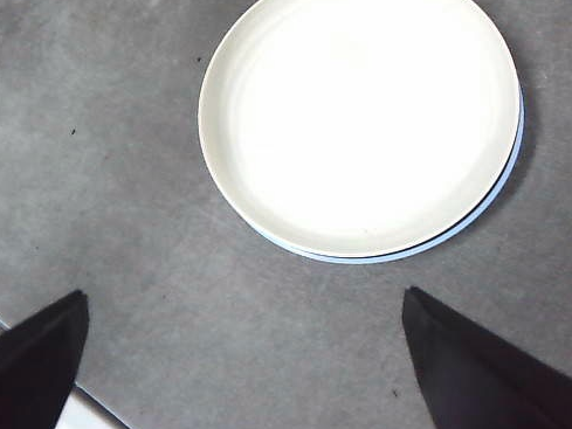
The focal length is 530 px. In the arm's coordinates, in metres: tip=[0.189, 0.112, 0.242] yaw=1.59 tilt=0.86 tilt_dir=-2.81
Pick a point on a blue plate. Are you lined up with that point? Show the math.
Blue plate: pixel (429, 244)
Where the gripper would land if lowered vertically: (368, 379)
Offset right in the image ≈ 0.044 m
Offset up in the image ≈ 0.073 m
Image right, in the arm's axes = (cos(yaw), sin(yaw)) = (cos(1.59), sin(1.59)) = (-0.019, 1.000)
Image up, in the arm's axes = (-sin(yaw), cos(yaw)) = (-1.000, -0.019)
Move = offset right × image right + offset up × image up = 0.044 × (-0.019, 1.000) + 0.073 × (-1.000, -0.019) = (-0.074, 0.043) m
Target = tip + move = (0.189, 0.112) + (-0.074, 0.043) = (0.115, 0.155) m
Distance to move = √((-0.074)² + 0.043²) = 0.086 m
Lined up (within 0.02 m)? 0.086 ≥ 0.02, so no
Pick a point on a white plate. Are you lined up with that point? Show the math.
White plate: pixel (359, 105)
Where the gripper would land if lowered vertically: (368, 379)
Offset right in the image ≈ 0.011 m
Offset up in the image ≈ 0.179 m
Image right, in the arm's axes = (cos(yaw), sin(yaw)) = (cos(1.59), sin(1.59)) = (-0.019, 1.000)
Image up, in the arm's axes = (-sin(yaw), cos(yaw)) = (-1.000, -0.019)
Move = offset right × image right + offset up × image up = 0.011 × (-0.019, 1.000) + 0.179 × (-1.000, -0.019) = (-0.179, 0.008) m
Target = tip + move = (0.189, 0.112) + (-0.179, 0.008) = (0.010, 0.120) m
Distance to move = √((-0.179)² + 0.008²) = 0.179 m
Lined up (within 0.02 m)? 0.179 ≥ 0.02, so no
